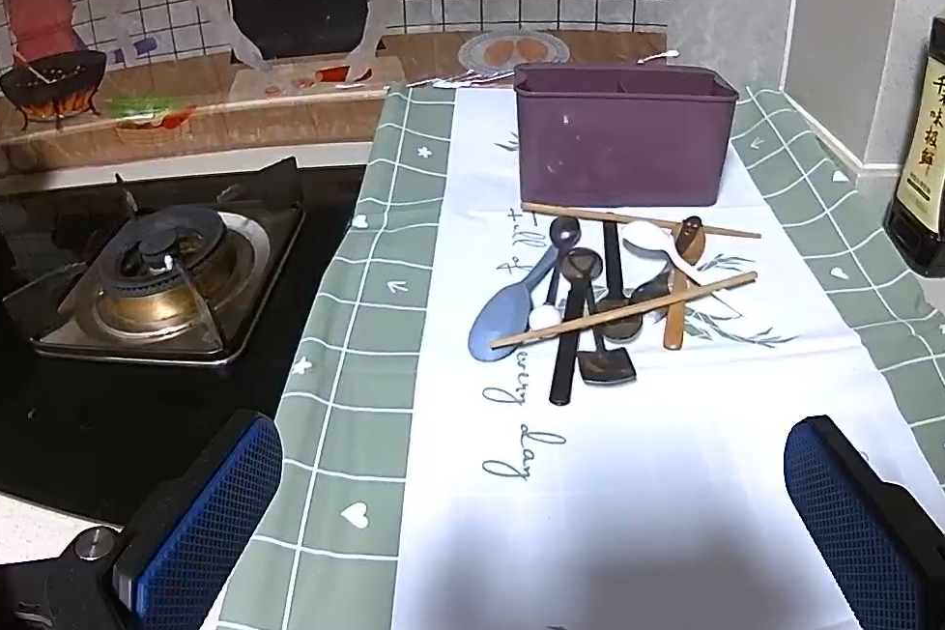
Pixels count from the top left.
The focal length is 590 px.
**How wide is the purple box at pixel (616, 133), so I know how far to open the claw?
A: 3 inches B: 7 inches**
B

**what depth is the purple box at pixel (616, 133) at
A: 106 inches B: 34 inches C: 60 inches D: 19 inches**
D

